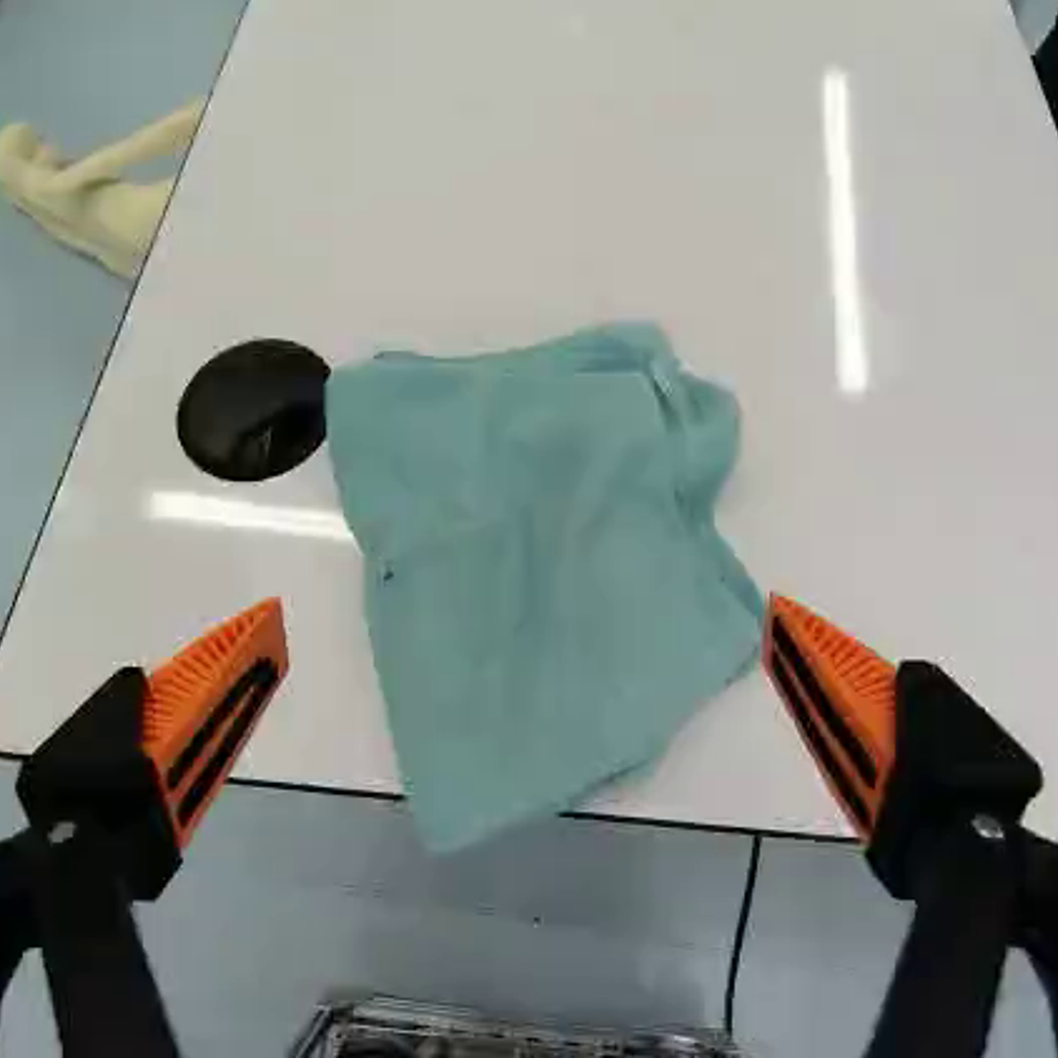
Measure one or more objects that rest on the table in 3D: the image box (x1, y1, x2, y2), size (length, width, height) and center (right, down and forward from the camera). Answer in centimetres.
- teal cloth: [326, 323, 762, 850]; [21.2, 18.6, 4.7]; [1.4, 0.6, 28.5] cm

